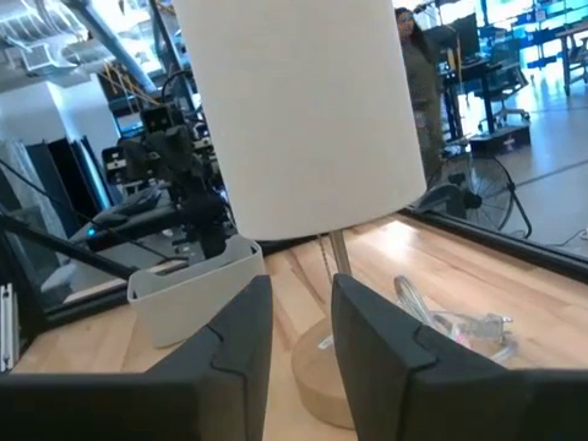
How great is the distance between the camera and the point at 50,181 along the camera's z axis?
159.96 inches

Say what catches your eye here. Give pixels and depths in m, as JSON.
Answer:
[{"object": "small plug block", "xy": [488, 328], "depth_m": 0.374}]

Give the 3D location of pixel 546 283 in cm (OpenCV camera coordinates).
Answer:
(28.1, 7.0, 45.7)

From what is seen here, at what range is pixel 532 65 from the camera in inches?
168.05

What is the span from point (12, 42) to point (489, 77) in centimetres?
469.7

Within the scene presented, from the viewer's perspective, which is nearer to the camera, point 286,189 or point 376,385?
point 376,385

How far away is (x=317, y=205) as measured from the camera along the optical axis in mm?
272

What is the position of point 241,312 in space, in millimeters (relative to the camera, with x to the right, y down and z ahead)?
(-10, 18, 78)

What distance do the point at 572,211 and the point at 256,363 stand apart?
3.003 m

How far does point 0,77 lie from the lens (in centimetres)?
395.6

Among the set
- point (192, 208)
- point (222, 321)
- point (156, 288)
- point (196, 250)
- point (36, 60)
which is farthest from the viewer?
point (36, 60)

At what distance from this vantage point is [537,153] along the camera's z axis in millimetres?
3731

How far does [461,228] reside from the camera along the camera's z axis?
2.083ft

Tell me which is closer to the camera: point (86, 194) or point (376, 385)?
point (376, 385)

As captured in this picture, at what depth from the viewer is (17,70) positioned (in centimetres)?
402.6

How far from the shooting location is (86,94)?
4.377 m

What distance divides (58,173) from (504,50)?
186.20 inches

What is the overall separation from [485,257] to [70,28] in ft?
15.242
